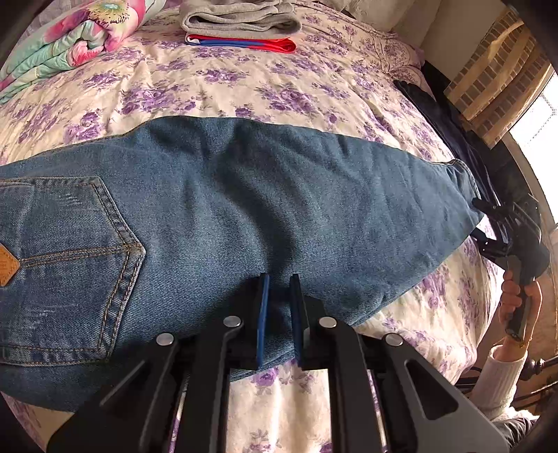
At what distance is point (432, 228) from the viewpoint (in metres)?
0.168

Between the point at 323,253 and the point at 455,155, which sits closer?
the point at 323,253

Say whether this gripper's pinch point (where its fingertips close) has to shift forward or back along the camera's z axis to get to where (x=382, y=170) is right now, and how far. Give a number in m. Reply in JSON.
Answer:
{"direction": "forward", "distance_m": 0.039}

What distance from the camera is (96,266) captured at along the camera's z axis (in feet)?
0.252

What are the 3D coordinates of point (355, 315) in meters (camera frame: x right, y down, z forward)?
(0.046, 0.051, 0.114)

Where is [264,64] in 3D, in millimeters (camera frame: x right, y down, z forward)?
(-19, -248, 253)

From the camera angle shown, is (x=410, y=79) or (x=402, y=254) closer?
(x=402, y=254)

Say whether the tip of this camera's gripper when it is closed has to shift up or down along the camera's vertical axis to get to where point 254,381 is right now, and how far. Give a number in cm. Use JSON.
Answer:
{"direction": "down", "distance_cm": 4.6}

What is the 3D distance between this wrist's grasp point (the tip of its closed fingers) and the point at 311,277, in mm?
25

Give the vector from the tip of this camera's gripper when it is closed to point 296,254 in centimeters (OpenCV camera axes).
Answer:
(1.1, -2.1, -1.5)

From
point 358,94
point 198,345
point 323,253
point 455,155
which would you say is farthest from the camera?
point 455,155

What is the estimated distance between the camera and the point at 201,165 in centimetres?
12.3

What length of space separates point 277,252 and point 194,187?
0.194ft

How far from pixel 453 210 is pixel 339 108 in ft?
0.645

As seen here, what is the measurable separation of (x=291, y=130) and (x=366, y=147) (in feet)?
0.248

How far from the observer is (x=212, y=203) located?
0.376 ft

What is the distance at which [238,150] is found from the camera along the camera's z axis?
0.132 metres

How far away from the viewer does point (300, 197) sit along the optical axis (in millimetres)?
128

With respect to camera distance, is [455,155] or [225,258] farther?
[455,155]

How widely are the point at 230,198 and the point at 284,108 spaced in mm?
148

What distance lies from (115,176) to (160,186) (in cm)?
3.2

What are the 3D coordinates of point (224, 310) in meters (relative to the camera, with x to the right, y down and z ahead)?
(-0.026, 0.040, 0.098)

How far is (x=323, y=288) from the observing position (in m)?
0.116

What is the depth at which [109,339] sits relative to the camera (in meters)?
0.067

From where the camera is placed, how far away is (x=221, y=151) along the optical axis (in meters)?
0.130

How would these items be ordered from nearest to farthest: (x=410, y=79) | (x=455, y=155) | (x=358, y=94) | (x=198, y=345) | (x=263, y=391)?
(x=198, y=345) → (x=263, y=391) → (x=358, y=94) → (x=455, y=155) → (x=410, y=79)
